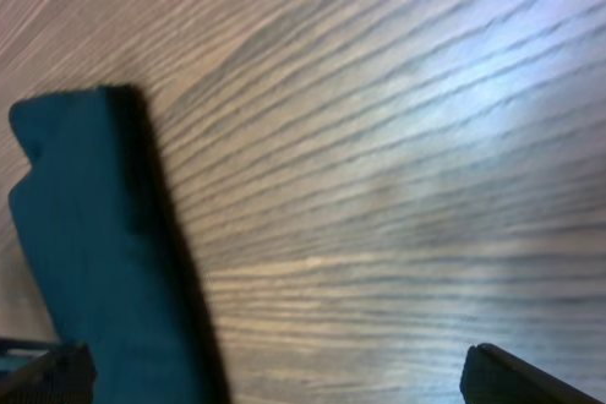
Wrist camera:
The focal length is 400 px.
if the hand moves 7 cm straight ahead, does it still fall short of the dark cloth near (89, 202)
Yes.
hmm, the dark cloth... left of my hand or right?
Left.
